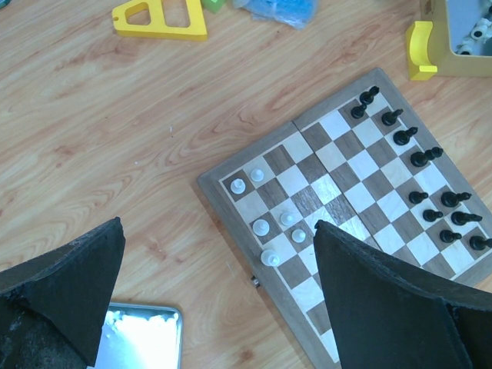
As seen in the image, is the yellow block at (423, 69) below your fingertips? no
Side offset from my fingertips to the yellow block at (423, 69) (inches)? right 10.6 in
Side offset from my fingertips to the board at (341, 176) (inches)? right 5.9 in
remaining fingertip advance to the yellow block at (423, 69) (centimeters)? ~31.8 cm
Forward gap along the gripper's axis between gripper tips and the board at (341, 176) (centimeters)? ~19.1 cm
